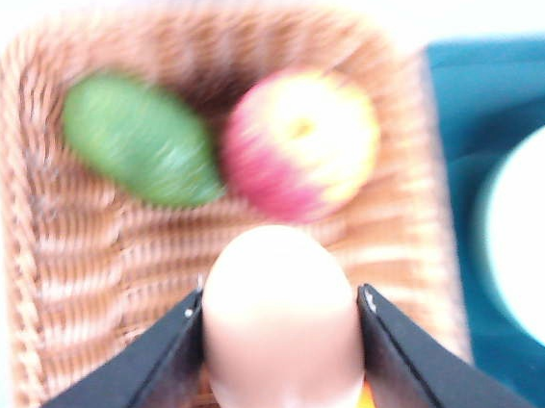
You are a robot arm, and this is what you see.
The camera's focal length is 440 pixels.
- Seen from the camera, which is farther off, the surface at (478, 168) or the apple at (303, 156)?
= surface at (478, 168)
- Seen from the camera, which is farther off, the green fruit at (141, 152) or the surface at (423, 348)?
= green fruit at (141, 152)
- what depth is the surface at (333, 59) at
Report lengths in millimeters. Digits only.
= 243
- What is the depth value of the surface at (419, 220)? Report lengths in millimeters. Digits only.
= 221
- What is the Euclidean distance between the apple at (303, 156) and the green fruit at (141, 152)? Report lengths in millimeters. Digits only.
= 77
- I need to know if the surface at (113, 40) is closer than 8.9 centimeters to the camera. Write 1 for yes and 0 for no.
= 0
